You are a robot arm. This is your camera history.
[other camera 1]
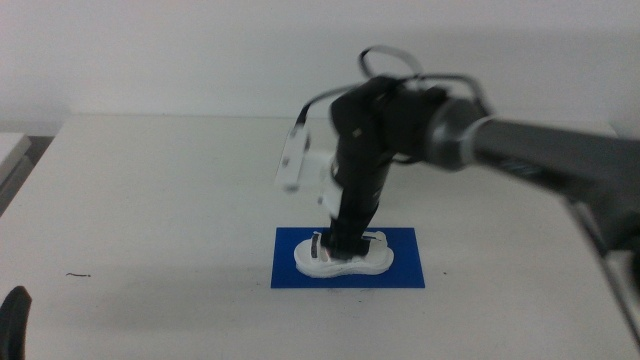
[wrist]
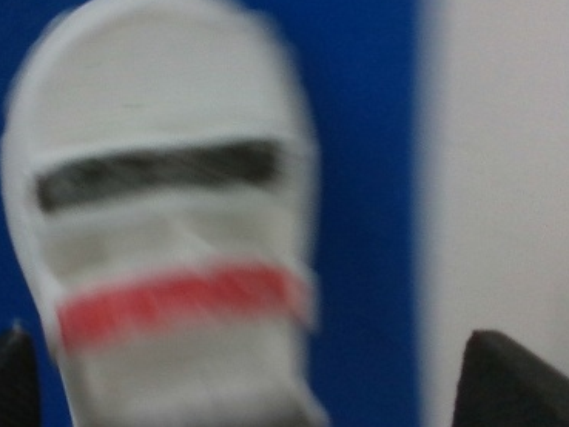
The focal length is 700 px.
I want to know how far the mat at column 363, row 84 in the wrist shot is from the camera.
about 16.7cm
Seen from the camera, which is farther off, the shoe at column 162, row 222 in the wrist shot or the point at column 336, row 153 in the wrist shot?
the point at column 336, row 153 in the wrist shot
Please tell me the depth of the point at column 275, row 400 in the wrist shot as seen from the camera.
about 13.7cm
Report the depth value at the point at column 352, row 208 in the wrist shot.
about 17.7cm
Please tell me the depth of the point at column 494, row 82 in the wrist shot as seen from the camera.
about 16.6cm
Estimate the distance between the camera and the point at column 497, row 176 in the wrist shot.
about 17.3cm
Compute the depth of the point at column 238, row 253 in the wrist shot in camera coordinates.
about 13.8cm
